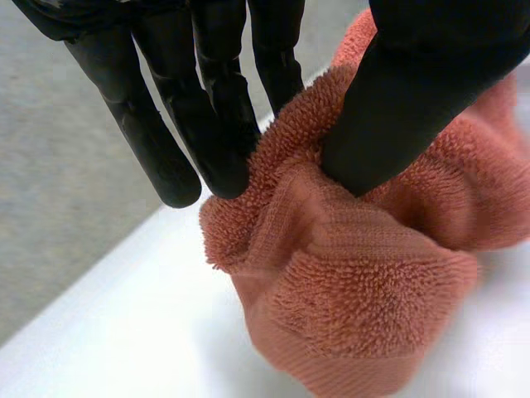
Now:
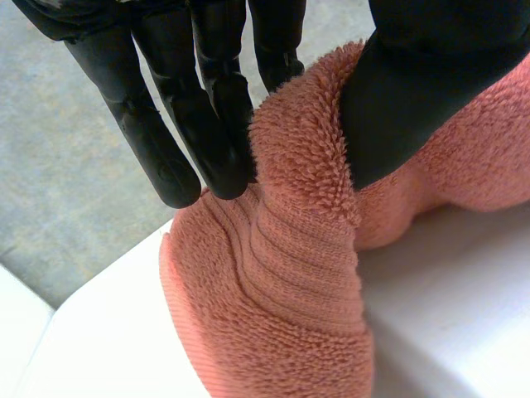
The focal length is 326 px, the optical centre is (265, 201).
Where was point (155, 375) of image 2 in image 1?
out of view
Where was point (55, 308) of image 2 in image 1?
out of view
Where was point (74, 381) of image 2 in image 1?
out of view
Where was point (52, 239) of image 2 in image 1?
out of view
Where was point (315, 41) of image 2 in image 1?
hidden
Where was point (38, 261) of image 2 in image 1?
out of view
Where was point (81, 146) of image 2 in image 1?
out of view
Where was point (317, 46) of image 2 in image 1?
hidden
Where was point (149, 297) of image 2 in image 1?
[58, 381]
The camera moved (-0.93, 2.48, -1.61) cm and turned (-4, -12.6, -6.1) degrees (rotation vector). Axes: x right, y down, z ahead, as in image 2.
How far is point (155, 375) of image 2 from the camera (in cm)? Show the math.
In image 1: out of view, so can't triangulate
Estimated depth: about 28.5 cm
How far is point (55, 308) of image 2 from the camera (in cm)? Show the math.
In image 1: out of view, so can't triangulate
Estimated depth: about 62.1 cm
